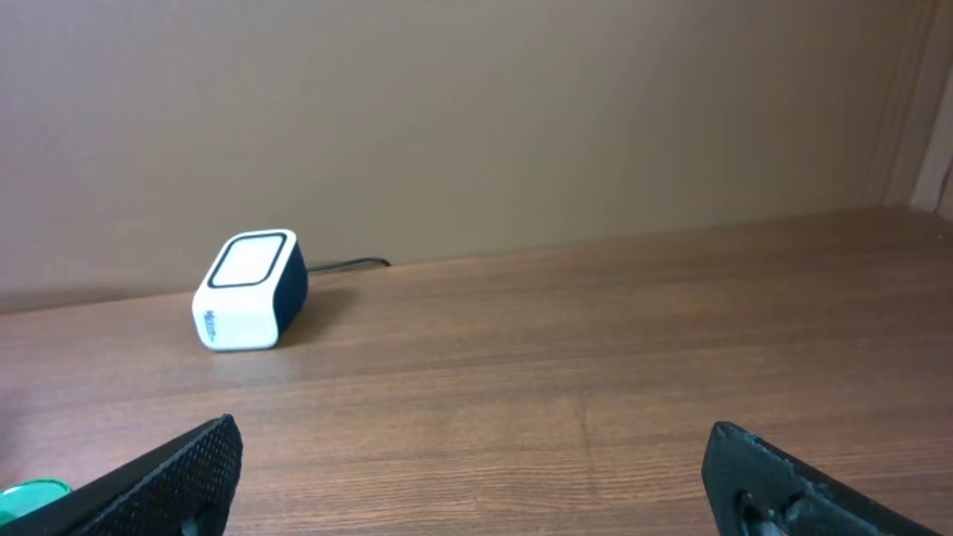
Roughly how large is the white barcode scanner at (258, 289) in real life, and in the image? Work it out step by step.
Actual size ~ 11.3 cm
Opposite edges: (196, 293), (307, 286)
Apparent size = sqrt((307 - 196)**2 + (293 - 286)**2) = 111 px
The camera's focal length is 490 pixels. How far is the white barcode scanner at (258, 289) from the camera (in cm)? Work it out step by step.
Depth = focal length * actual size / apparent size = 490 * 11.3 / 111 = 49.9 cm
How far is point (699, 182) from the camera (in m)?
0.60
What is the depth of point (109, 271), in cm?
65.7
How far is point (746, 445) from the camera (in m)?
0.08
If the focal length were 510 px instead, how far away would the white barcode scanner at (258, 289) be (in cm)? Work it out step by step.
Depth = focal length * actual size / apparent size = 510 * 11.3 / 111 = 51.9 cm
